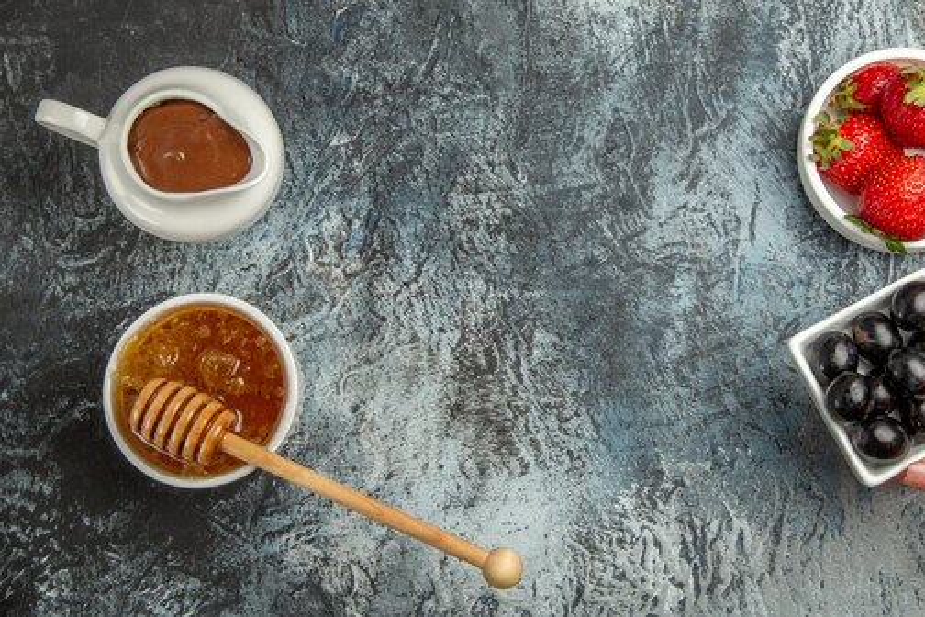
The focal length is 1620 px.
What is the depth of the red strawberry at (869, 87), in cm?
67.3
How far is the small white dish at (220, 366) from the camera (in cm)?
65.3
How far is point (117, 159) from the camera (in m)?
0.627
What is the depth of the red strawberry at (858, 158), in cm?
66.4
